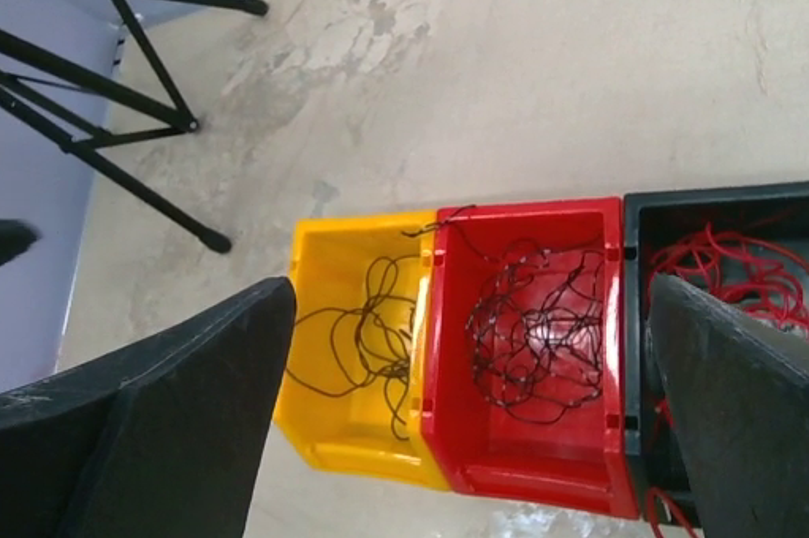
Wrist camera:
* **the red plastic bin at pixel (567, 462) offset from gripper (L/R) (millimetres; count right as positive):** +60
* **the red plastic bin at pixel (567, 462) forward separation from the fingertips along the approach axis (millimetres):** 48
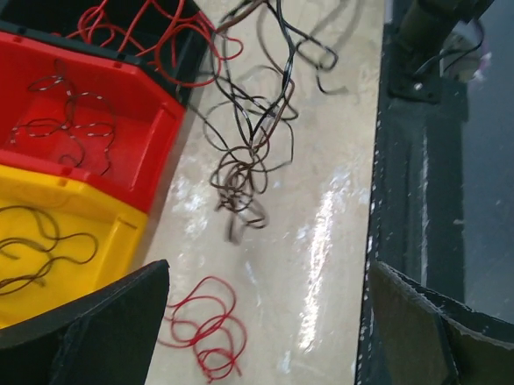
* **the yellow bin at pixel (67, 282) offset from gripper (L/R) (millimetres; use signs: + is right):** -193
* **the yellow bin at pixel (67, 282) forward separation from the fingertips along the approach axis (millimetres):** 81
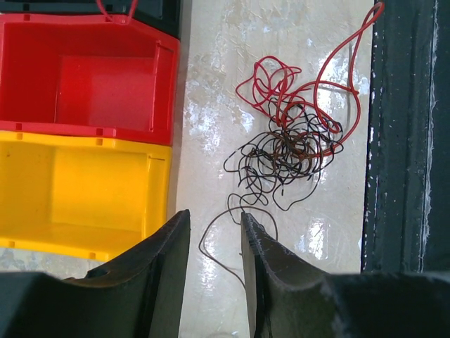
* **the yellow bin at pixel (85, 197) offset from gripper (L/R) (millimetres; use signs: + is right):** -176
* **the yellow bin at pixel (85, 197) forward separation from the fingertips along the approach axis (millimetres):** 129
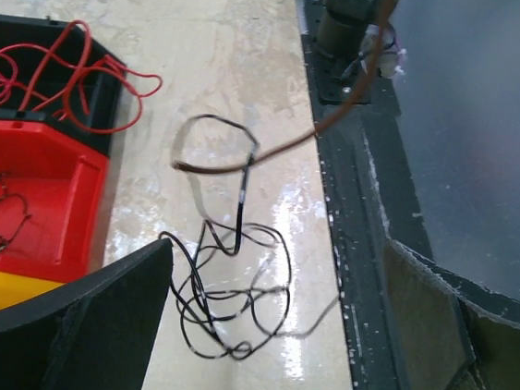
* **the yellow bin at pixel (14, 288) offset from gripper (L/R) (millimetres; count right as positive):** -184
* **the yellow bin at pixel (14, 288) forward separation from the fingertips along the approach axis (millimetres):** 32
